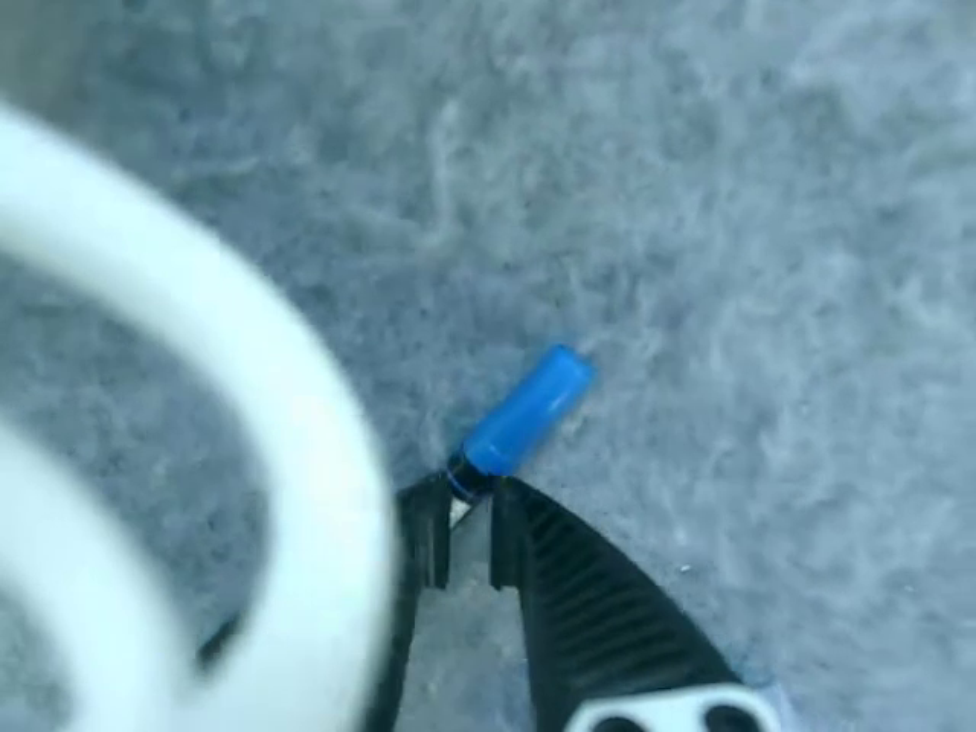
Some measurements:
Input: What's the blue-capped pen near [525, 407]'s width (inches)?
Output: 0.4 in
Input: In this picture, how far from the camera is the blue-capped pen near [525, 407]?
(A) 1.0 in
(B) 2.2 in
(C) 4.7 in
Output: (C) 4.7 in
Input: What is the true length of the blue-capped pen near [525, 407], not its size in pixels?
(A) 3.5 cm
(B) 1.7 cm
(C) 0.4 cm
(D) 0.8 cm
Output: (A) 3.5 cm
